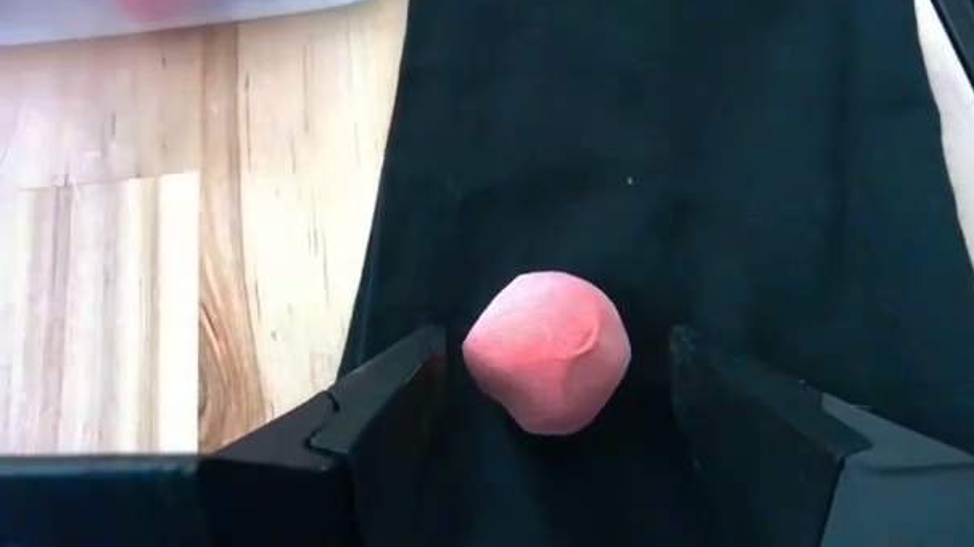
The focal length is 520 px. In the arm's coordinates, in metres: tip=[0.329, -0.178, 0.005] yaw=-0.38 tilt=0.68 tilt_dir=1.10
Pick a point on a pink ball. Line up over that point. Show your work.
Pink ball: at (544, 348)
Where the gripper would land: (566, 353)
Error right in the picture ≈ -0.006 m
Error up in the picture ≈ -0.001 m
Picture right, in the arm's axes = (cos(yaw), sin(yaw)) = (cos(-0.38), sin(-0.38)) = (0.929, -0.371)
Picture up, in the arm's axes = (-sin(yaw), cos(yaw)) = (0.371, 0.929)
Move = error right * picture right + error up * picture up = -0.006 * (0.929, -0.371) + (-0.001) * (0.371, 0.929) = (-0.006, 0.001) m
Target = tip + move = (0.329, -0.178) + (-0.006, 0.001) = (0.323, -0.177) m
Distance to move = sqrt((-0.006)^2 + 0.001^2) = 0.006 m
Lined up before the move (within 0.02 m)? 0.006 < 0.02, so yes
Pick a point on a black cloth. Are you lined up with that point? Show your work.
Black cloth: at (667, 131)
Where the gripper would land: (566, 353)
Error right in the picture ≈ 0.030 m
Error up in the picture ≈ 0.059 m
Picture right, in the arm's axes = (cos(yaw), sin(yaw)) = (cos(-0.38), sin(-0.38)) = (0.929, -0.371)
Picture up, in the arm's axes = (-sin(yaw), cos(yaw)) = (0.371, 0.929)
Move = error right * picture right + error up * picture up = 0.030 * (0.929, -0.371) + 0.059 * (0.371, 0.929) = (0.050, 0.044) m
Target = tip + move = (0.329, -0.178) + (0.050, 0.044) = (0.379, -0.134) m
Distance to move = sqrt(0.050^2 + 0.044^2) = 0.067 m
Lined up (within 0.02 m)? 0.067 >= 0.02, so no
